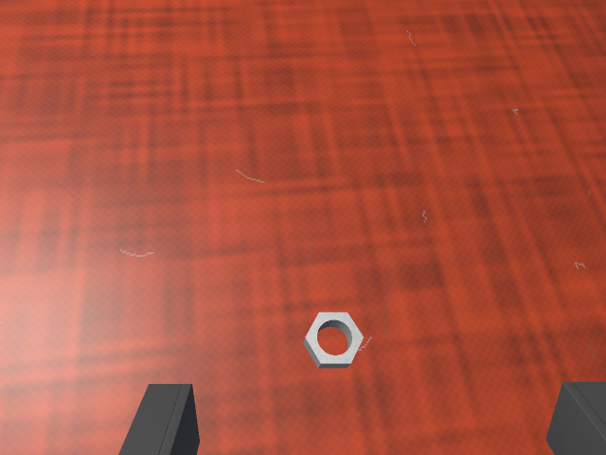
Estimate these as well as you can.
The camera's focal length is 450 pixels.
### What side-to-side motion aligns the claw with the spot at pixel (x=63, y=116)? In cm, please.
9.2cm left

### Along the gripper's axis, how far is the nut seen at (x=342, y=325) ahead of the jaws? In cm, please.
Roughly 2.8cm

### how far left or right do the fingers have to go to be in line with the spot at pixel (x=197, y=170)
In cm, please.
4.7cm left

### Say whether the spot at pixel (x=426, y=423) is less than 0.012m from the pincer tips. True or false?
False

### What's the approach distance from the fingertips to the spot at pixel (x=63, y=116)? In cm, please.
Roughly 7.9cm

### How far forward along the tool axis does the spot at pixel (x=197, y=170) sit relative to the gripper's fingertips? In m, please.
Roughly 0.067m

